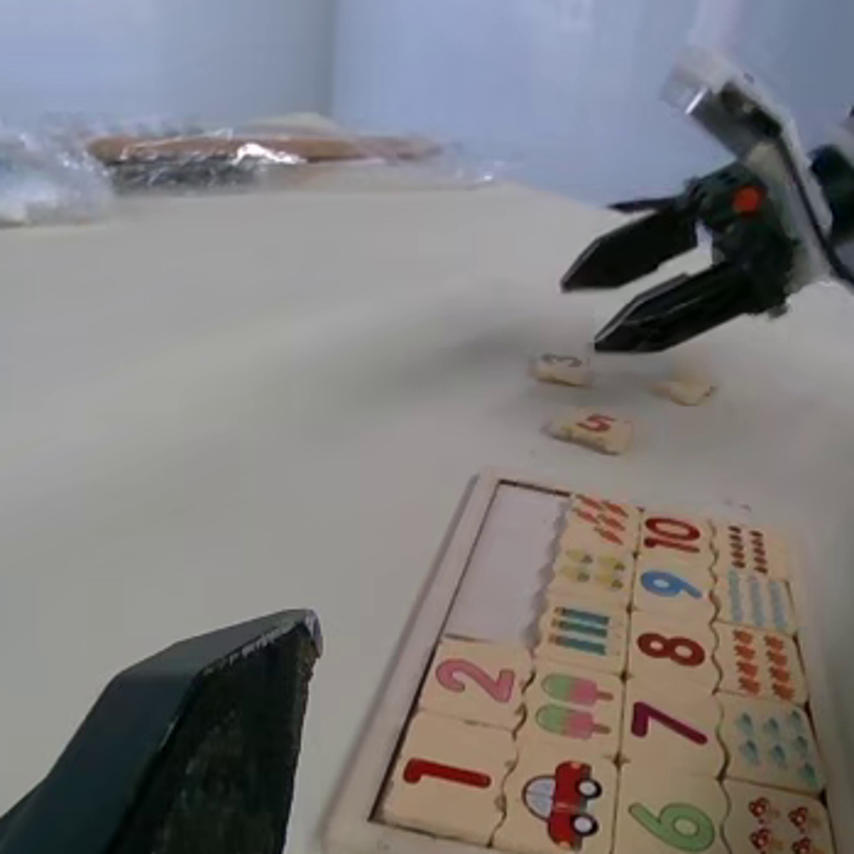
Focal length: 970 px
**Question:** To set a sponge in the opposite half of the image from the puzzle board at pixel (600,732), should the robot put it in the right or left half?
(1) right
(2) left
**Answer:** (2)

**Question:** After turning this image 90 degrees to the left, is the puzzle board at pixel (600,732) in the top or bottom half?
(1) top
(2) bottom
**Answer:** (1)

